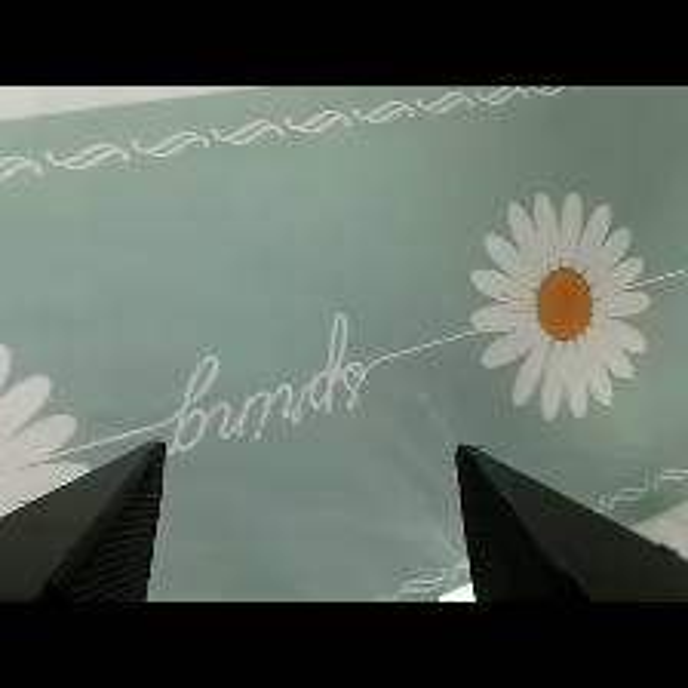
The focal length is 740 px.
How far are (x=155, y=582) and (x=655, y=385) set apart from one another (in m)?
0.294

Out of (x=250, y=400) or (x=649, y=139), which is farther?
(x=649, y=139)

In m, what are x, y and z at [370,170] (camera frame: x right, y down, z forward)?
(0.023, -0.087, 0.346)

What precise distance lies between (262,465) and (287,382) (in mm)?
38

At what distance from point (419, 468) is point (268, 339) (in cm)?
9.9

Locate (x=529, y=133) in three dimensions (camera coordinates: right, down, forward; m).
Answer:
(0.108, -0.115, 0.381)

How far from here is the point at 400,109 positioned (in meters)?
0.352

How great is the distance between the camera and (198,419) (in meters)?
0.315

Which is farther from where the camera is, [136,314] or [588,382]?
[588,382]

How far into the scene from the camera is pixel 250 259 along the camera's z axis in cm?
32.3

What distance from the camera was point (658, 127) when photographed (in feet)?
1.363

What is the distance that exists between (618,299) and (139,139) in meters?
0.267

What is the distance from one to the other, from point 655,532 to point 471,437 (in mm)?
143

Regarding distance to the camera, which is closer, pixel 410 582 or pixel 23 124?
pixel 23 124

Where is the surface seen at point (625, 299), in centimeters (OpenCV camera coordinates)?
(16.9, -3.1, 40.9)

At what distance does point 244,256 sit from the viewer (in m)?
0.322

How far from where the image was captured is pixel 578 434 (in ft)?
1.306

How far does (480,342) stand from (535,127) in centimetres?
11.7

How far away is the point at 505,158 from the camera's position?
37.5cm

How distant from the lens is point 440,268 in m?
0.361

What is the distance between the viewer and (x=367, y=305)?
346 millimetres
